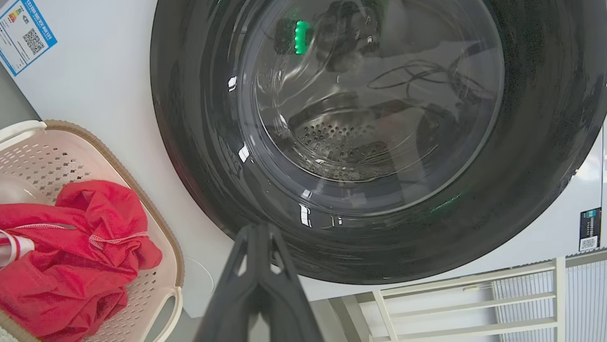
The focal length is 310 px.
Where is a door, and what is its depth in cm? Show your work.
Pixel: (559, 146)
Edges: (157, 120), (602, 120)
Apparent size = 602 - 157 = 445 px
Physical size ~ 44.4 cm
Depth = focal length * physical size / apparent size = 310 * 44.4 / 445 = 30.9 cm
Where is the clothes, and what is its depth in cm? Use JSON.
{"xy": [53, 262], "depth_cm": 32.1}
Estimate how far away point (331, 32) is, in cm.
33.5
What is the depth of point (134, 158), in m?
0.45
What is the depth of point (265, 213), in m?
0.41
